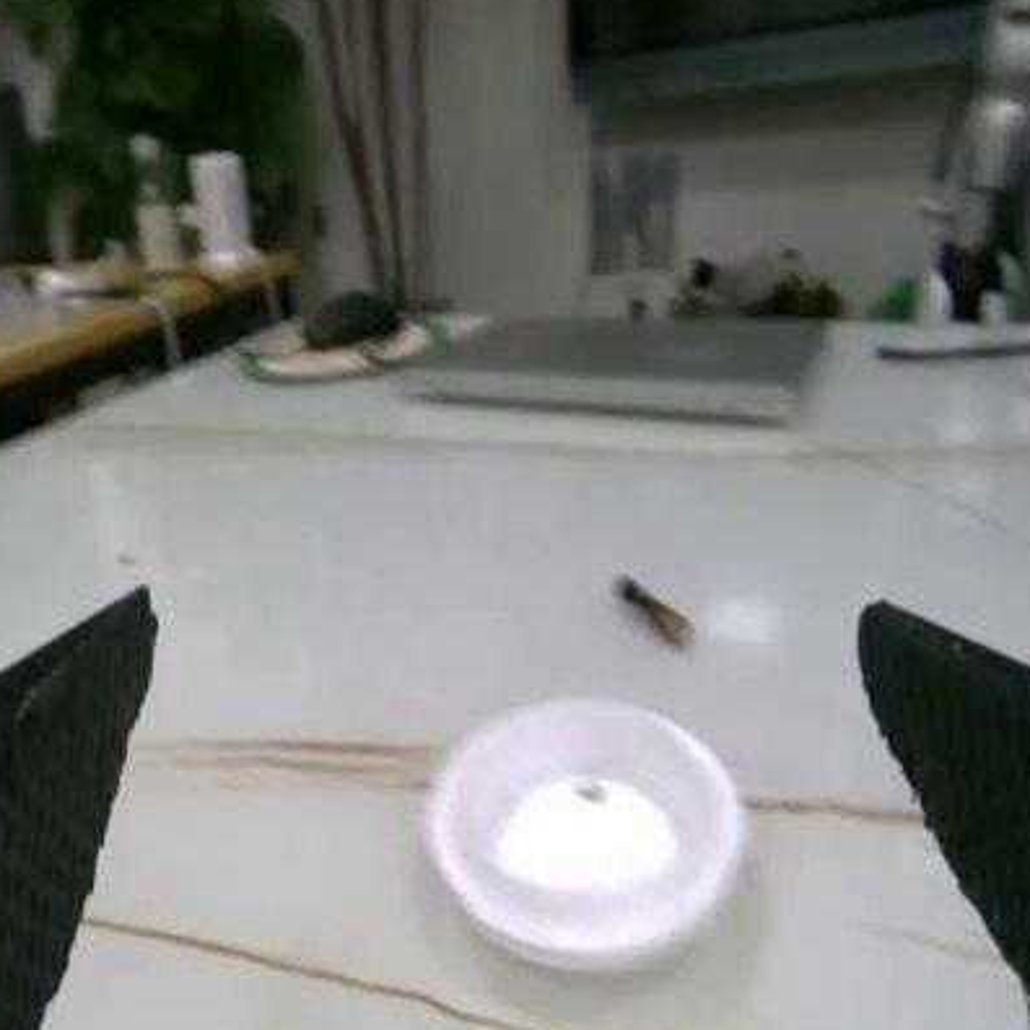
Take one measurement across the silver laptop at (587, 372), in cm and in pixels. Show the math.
Actual size ≈ 30.4 cm
Opposite edges: (398, 372), (808, 372)
Size in pixels = 808 − 398 = 410 px
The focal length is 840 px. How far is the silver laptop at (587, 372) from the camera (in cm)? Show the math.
Distance = focal length × actual size / size in pixels = 840 × 30.4 / 410 = 62.3 cm
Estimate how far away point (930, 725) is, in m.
0.107
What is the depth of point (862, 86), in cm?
192.0
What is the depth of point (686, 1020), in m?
0.219
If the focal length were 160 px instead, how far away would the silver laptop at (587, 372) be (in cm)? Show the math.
Distance = focal length × actual size / size in pixels = 160 × 30.4 / 410 = 11.9 cm
